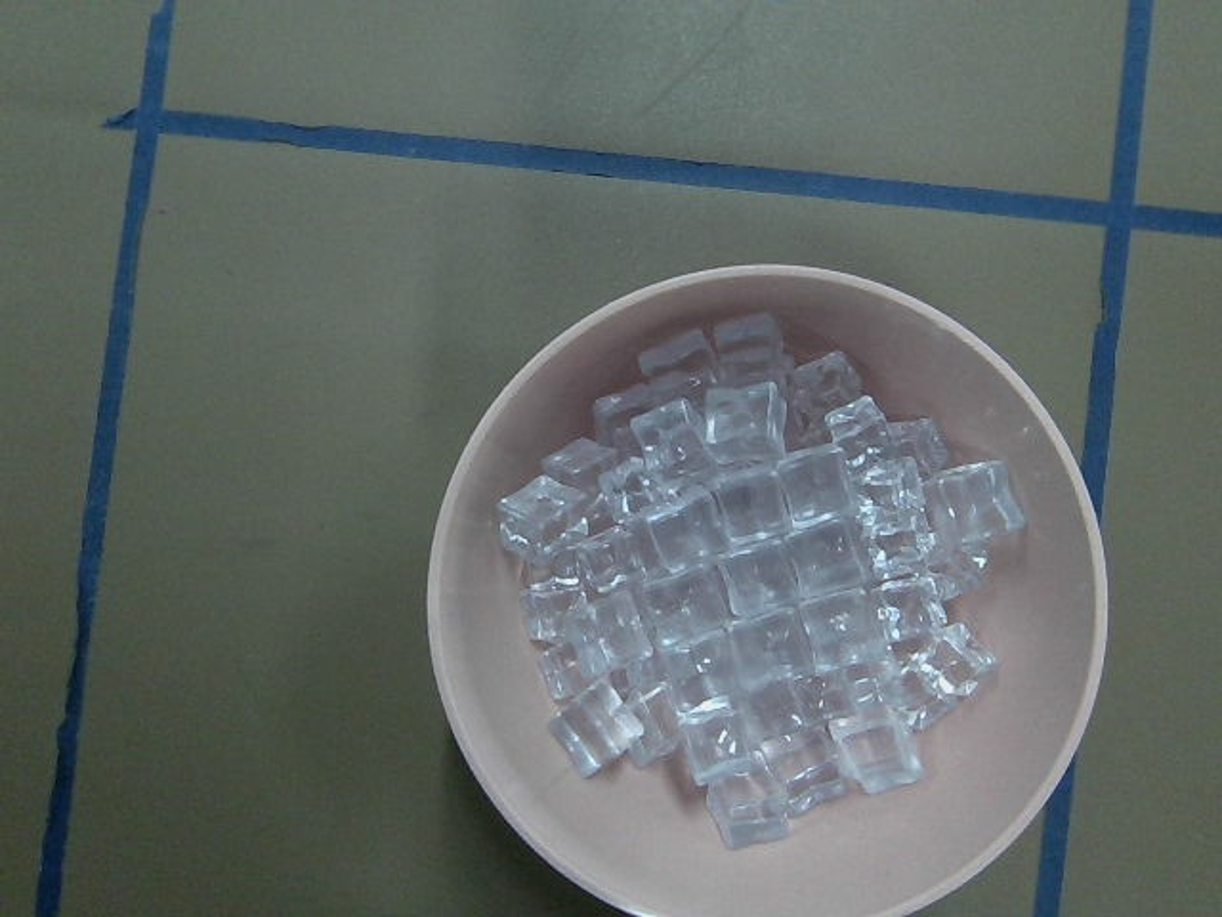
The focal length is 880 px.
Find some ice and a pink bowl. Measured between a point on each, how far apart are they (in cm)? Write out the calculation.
Ice: at (596, 726), depth ≈ 31.5 cm
Pink bowl: at (625, 831), depth ≈ 30.0 cm
Gap in the image plane ≈ 3.3 cm
Depth gap = 31.5 - 30.0 = 1.5 cm
Distance = √(gap in the image plane² + depth gap²) = √(3.3² + 1.5²) = 3.6 cm
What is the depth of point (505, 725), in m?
0.292
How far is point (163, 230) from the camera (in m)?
0.370
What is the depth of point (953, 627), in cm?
31.0
